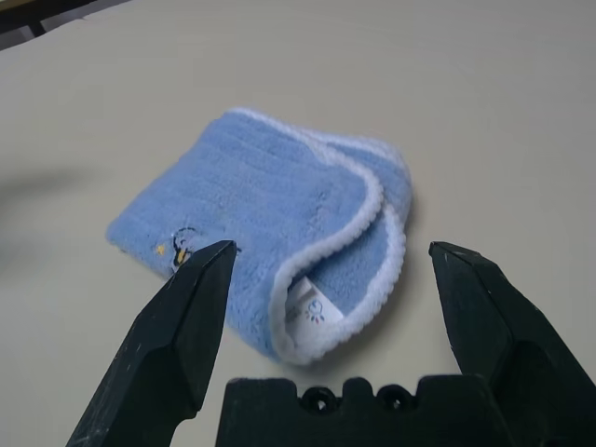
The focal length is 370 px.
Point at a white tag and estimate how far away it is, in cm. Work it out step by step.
Position in the image: (311, 311)
Endpoints: (289, 293), (322, 332)
Span in the image = sqrt((322 - 289)**2 + (332 - 293)**2) = 51 px
Physical span ~ 2.2 cm
Distance from the camera = focal length * physical span / span in the image = 370 * 2.2 / 51 = 16.0 cm
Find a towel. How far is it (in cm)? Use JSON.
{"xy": [311, 204], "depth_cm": 19.6}
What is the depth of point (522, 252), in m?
0.204
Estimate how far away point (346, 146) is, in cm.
22.5
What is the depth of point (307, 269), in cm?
16.9
